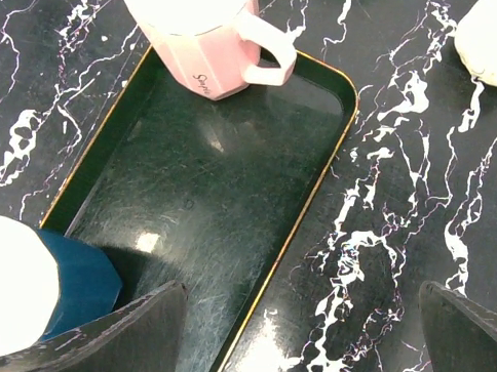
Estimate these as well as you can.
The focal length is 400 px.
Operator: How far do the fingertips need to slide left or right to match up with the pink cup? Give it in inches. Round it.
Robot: 2 in to the left.
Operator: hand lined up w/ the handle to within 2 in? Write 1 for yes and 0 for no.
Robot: 1
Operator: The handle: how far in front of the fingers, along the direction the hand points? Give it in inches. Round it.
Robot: ~7 in.
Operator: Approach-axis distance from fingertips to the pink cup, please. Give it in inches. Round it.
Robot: ~7 in.
